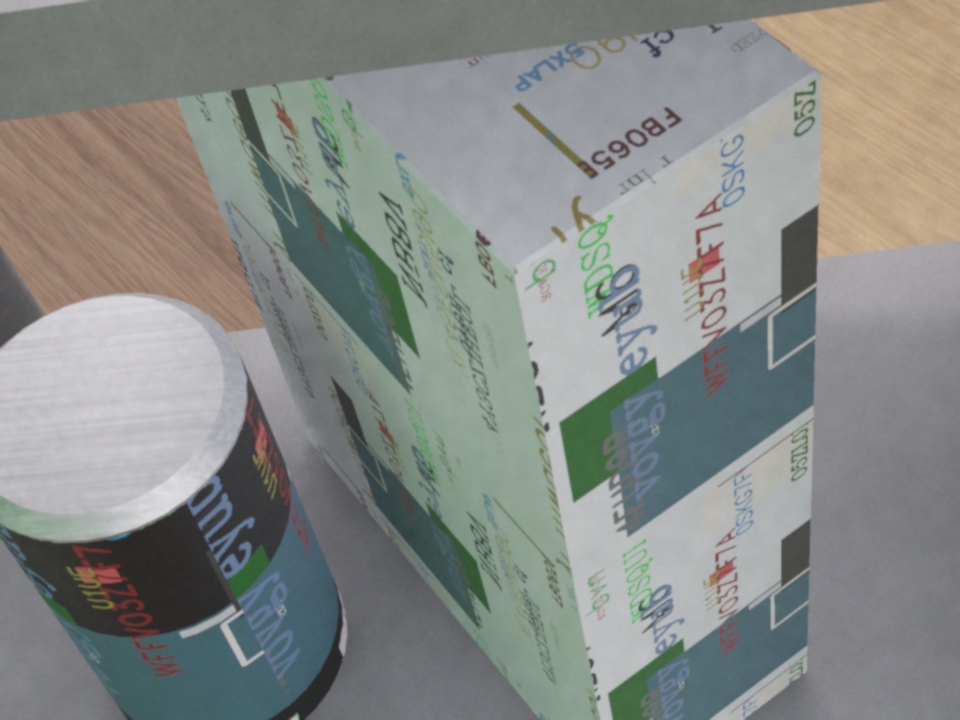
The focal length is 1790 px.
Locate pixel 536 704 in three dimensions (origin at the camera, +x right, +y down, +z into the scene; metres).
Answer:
(0.014, 0.088, 0.457)

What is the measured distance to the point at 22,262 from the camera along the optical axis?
3.321ft

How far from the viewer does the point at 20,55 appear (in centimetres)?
20.9

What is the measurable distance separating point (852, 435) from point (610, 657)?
0.488 feet

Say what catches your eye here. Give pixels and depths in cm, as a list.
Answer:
- can (163, 514): 37.7 cm

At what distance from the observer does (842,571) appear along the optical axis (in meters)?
0.479

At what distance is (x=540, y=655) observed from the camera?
16.44 inches

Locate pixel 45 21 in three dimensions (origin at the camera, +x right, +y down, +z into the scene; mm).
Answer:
(-50, -39, 205)

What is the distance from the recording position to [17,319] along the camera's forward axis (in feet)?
2.631

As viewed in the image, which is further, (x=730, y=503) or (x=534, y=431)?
(x=730, y=503)

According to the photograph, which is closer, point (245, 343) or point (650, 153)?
point (650, 153)

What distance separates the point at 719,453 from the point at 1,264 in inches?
21.94

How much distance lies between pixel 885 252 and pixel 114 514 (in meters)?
0.266

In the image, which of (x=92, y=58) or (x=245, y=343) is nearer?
(x=92, y=58)

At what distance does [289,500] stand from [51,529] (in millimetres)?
67

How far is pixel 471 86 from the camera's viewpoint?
0.971 ft

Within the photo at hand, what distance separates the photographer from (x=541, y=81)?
29.4 centimetres

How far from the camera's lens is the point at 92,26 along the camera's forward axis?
0.674 feet
